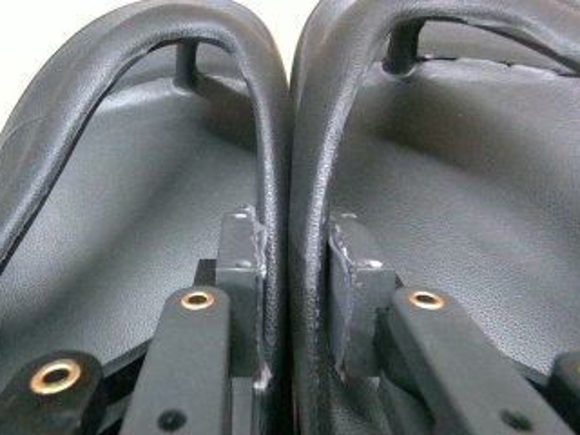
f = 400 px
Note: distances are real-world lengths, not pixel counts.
range the spot at (542, 178) to the spot at (113, 136): 16.9 cm.
lens-to-spot at (113, 136) distance: 17.2 cm.
estimated depth of the spot at (448, 80): 16.6 cm.
depth of the spot at (19, 89): 22.4 cm.
